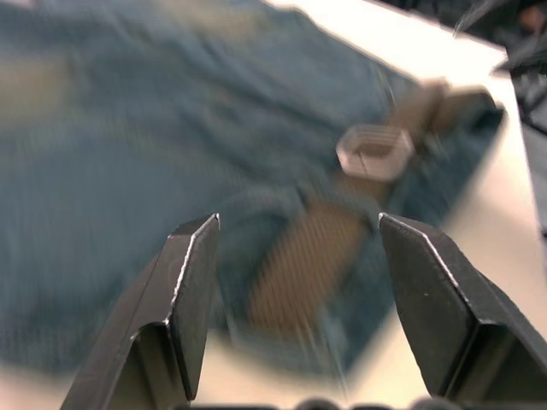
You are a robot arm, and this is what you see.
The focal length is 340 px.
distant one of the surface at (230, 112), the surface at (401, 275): The surface at (230, 112).
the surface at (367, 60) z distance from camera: 39 centimetres.
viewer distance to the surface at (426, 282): 7 centimetres.
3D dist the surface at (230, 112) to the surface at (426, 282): 23 centimetres.
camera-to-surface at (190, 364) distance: 7 centimetres.
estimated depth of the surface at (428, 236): 8 centimetres.
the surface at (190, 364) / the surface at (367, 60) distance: 40 centimetres.
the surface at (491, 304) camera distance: 6 centimetres.
